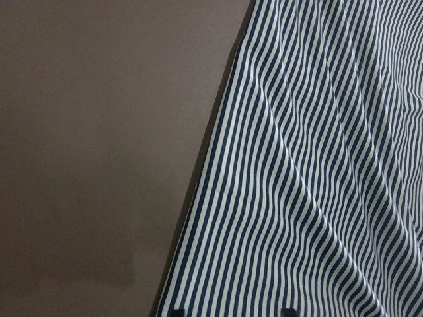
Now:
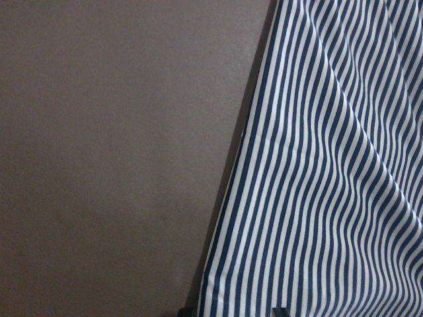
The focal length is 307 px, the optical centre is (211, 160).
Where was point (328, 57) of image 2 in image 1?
[274, 116]
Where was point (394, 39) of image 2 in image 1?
[335, 98]
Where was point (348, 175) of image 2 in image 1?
[289, 218]
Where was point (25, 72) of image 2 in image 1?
[5, 143]
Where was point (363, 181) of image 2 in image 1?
[302, 223]
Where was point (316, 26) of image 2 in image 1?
[264, 90]
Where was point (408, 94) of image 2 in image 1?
[346, 145]
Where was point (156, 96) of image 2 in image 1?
[120, 158]
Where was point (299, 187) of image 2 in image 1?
[244, 232]
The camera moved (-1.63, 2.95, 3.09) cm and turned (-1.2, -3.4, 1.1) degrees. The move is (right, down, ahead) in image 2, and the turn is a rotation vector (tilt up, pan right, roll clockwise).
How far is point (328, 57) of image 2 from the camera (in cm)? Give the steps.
In image 1: (274, 116)
Lens distortion: small
Corrected for the turn = (274, 116) rotated by (1.2, 3.4, -1.1) degrees = (293, 107)
Disparity in y = 107 - 57 = 50 px
Pixels from centre = 107 - 160 = -53 px
Depth = (focal length * move down - pixels from centre * move ahead) / disparity = (307 * 2.95 - (-53) * 3.09) / 50 = (905.65 - (-163.77)) / 50 = 1069.42 / 50 = 21.4 cm
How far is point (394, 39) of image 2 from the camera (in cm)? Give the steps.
In image 1: (335, 98)
Lens distortion: small
Corrected for the turn = (335, 98) rotated by (1.2, 3.4, -1.1) degrees = (356, 87)
Disparity in y = 87 - 39 = 48 px
Pixels from centre = 87 - 160 = -73 px
Depth = (focal length * move down - pixels from centre * move ahead) / disparity = (307 * 2.95 - (-73) * 3.09) / 48 = (905.65 - (-225.57)) / 48 = 1131.22 / 48 = 23.6 cm
